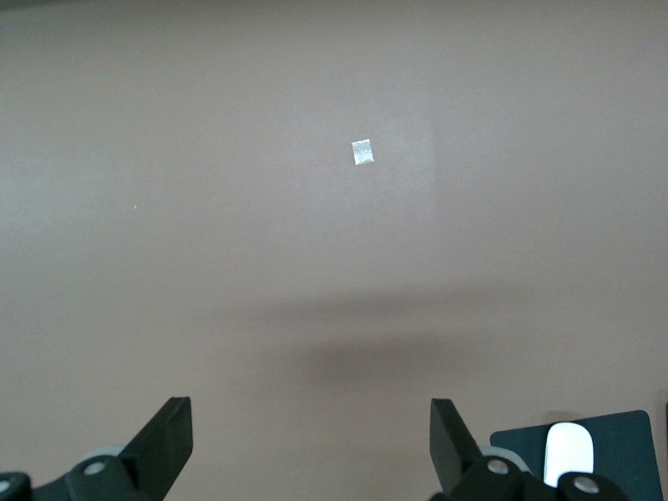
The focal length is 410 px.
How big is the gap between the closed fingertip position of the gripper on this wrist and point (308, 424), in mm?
453

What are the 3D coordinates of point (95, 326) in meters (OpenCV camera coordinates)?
(-0.358, 0.105, 0.594)

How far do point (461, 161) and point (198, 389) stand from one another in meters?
0.487

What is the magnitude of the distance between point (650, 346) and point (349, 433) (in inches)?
16.42

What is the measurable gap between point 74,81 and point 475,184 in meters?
0.563

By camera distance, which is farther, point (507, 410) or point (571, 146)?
point (507, 410)

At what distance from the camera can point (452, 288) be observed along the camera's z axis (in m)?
0.538

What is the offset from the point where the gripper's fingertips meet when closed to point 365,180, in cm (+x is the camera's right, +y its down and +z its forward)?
(4.8, -16.1, 36.8)

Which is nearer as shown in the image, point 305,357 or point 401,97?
point 401,97

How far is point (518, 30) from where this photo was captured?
19.44 inches

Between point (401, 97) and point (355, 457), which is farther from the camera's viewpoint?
point (355, 457)

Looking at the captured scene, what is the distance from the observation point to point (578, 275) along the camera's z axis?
0.520 metres

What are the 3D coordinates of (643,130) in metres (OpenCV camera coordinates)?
(0.377, -0.153, 0.494)

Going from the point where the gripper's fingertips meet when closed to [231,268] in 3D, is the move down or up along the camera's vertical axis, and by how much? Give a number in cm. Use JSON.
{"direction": "up", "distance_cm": 4.3}

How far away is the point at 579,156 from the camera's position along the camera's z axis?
50.4 centimetres

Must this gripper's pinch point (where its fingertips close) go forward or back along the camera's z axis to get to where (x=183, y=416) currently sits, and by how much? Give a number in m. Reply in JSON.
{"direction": "back", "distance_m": 0.020}

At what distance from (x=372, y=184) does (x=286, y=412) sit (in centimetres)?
34.4

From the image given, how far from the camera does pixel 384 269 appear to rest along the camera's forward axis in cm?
54.3

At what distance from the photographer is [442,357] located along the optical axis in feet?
1.801

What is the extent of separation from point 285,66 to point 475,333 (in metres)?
0.433

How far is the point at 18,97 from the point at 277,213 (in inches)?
15.91

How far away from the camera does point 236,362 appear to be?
0.578 metres

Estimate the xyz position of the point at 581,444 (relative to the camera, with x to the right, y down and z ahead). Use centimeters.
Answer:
(32.0, 24.7, 52.4)

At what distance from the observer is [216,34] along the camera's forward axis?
53.0cm

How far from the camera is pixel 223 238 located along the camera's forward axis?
1.836ft
